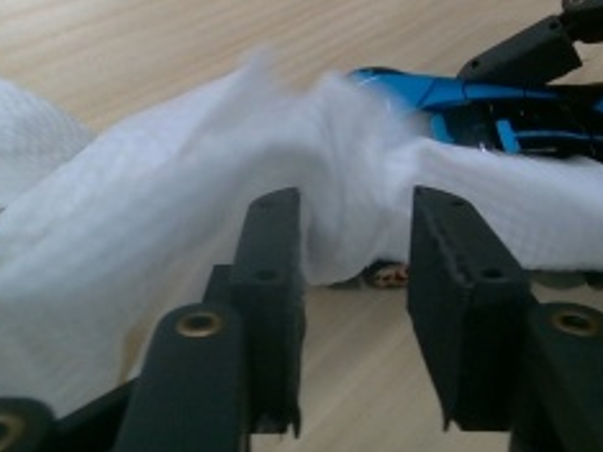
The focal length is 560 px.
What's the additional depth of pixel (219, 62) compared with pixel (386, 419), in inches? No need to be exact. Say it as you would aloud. Two inches.
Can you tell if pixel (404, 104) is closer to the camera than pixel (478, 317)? No.
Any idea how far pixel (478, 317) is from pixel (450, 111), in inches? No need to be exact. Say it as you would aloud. Five inches.
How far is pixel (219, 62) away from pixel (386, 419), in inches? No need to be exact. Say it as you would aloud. Five inches.
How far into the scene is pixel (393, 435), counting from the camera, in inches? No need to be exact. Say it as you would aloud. Six inches.
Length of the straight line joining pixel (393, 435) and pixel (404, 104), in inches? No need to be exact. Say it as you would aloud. Four inches.
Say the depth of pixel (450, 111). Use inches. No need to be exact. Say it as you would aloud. Seven inches.
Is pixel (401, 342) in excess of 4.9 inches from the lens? Yes.
